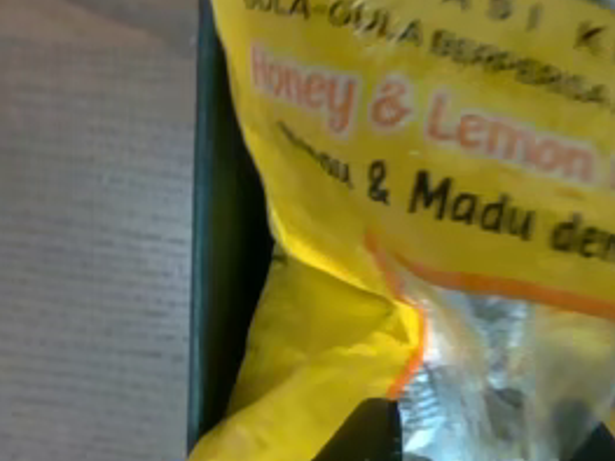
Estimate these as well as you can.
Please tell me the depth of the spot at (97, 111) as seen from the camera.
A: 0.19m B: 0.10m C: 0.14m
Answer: A: 0.19m
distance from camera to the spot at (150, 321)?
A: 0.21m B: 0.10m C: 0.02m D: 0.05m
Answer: A: 0.21m
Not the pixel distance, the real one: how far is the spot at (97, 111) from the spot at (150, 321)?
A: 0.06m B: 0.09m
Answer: A: 0.06m
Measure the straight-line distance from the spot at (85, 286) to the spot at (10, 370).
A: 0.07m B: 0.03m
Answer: B: 0.03m
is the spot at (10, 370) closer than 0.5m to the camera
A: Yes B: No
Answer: A: Yes
